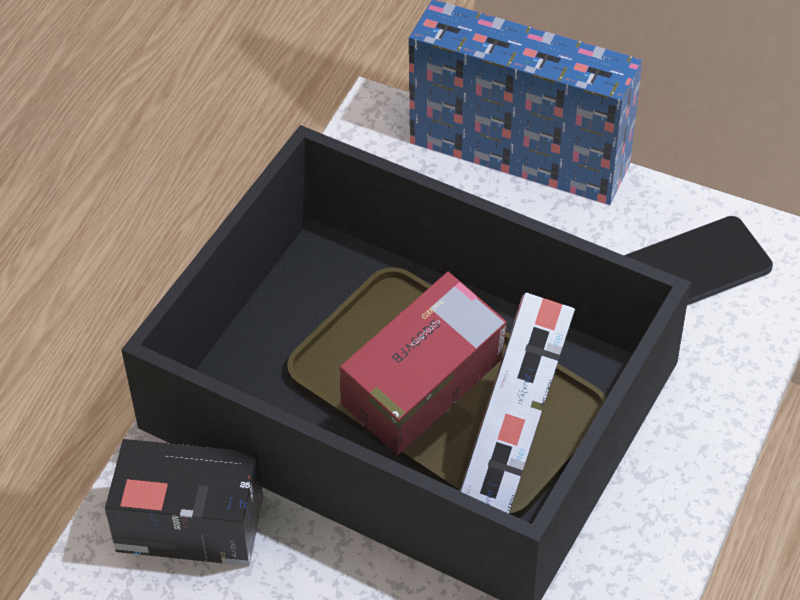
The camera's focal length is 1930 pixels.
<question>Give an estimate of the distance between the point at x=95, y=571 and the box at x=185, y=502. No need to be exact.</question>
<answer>about 0.1 m</answer>
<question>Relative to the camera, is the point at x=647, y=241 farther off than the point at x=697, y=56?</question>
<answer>no</answer>
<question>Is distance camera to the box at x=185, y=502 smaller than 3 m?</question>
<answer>yes</answer>
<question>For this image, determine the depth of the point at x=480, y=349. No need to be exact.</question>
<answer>about 1.6 m</answer>
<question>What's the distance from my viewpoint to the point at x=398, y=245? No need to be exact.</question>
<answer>about 1.9 m</answer>
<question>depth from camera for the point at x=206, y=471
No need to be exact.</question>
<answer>about 1.6 m</answer>
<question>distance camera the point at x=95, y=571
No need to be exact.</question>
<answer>about 1.7 m</answer>
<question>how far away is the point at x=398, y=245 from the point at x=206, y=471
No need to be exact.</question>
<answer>about 0.3 m</answer>
